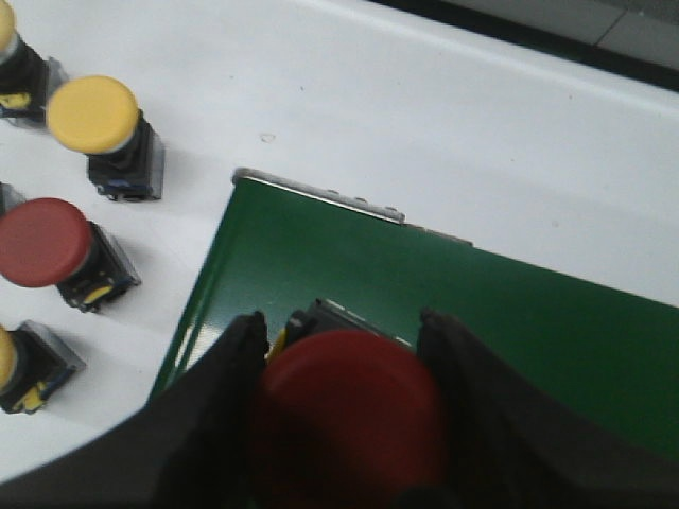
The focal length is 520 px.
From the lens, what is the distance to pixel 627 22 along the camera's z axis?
0.302 m

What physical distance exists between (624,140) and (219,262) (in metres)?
0.264

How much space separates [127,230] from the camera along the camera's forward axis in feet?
0.952

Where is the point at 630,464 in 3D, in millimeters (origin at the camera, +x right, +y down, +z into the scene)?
(36, 29, 64)

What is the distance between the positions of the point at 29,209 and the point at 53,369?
2.95 inches

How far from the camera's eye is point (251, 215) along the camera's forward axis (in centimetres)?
22.7

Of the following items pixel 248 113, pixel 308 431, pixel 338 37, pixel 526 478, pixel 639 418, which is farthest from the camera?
pixel 338 37

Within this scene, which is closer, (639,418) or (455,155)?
(639,418)

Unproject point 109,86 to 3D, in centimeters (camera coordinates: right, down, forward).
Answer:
(-10.3, -6.5, 23.4)

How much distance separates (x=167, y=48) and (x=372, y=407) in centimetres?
29.6

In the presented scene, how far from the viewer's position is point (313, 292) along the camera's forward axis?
0.220 m

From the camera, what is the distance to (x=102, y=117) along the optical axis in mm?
231

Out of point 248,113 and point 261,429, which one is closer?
point 261,429

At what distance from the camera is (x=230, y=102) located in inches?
12.51

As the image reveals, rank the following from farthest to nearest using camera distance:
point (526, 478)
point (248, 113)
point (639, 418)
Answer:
point (248, 113), point (639, 418), point (526, 478)

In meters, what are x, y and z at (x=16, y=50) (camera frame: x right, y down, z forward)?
(-0.158, -0.088, 0.256)

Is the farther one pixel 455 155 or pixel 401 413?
pixel 455 155

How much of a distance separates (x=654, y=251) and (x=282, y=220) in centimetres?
22.7

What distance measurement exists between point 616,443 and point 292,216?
0.565 feet

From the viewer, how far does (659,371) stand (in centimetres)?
22.1

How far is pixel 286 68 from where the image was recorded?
32.8 centimetres

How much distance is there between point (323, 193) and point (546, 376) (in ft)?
0.401

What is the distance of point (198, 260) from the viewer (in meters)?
0.288
